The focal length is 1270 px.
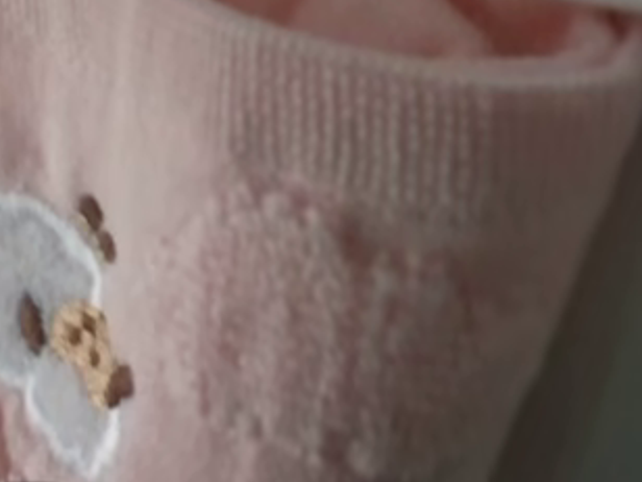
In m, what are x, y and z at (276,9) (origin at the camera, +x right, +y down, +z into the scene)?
(-0.005, -0.025, 0.138)

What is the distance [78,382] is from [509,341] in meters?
0.060

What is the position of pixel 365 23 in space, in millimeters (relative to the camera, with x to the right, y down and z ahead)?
(5, -23, 131)

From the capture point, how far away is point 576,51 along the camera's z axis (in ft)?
0.372

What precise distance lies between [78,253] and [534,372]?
0.195ft

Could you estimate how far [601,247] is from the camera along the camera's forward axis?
0.387 ft

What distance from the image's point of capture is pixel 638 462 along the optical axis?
0.119 meters

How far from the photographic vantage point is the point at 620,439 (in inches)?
4.73

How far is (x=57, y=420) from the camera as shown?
16.1 cm

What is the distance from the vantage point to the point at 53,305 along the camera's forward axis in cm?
15.9

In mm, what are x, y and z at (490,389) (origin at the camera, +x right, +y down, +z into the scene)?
(16, 14, 123)

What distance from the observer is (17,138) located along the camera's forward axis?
0.515 feet

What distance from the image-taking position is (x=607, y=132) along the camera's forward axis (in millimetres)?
112

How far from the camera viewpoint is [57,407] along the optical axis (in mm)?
161
